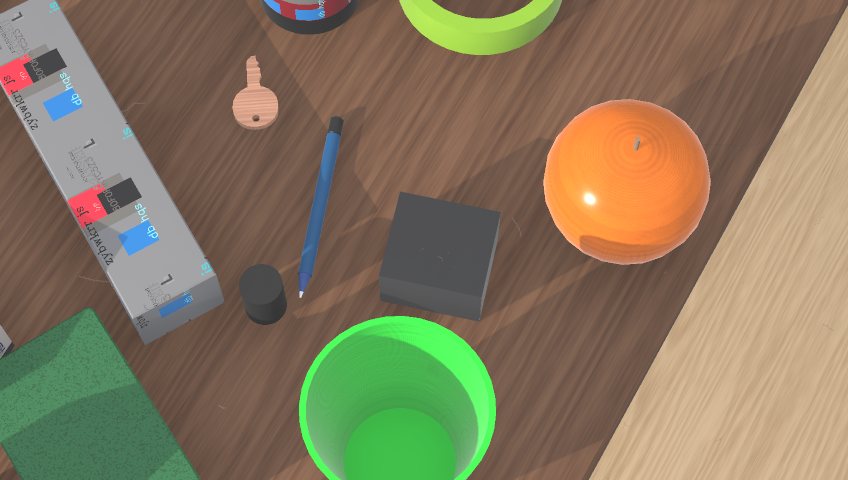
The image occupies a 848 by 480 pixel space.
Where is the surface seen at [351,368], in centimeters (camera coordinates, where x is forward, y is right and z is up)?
(75.9, -3.3, -5.9)

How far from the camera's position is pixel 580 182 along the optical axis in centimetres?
79.2

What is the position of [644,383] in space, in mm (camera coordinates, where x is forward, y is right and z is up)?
(1774, 238, -155)

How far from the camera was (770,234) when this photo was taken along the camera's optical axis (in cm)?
184.2

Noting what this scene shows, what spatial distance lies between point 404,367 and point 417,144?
149 mm

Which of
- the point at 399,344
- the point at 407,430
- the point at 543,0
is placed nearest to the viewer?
the point at 399,344

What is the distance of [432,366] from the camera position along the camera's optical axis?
2.512ft

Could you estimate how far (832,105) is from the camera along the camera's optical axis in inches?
75.02

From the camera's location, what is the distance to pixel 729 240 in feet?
6.04

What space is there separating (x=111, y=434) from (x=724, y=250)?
1169mm

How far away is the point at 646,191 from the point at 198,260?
0.22 metres

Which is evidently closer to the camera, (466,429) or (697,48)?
(466,429)

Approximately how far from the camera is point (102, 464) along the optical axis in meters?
0.77

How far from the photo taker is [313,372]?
2.386 feet

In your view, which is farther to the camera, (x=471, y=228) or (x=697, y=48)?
(x=697, y=48)

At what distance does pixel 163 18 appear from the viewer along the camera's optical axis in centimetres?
90.3

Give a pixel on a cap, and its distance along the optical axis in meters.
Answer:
(263, 294), 0.809 meters

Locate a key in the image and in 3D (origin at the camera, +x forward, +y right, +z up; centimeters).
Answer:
(255, 101), at (87.9, -9.0, 7.4)

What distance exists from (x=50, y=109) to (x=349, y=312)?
18.4 cm
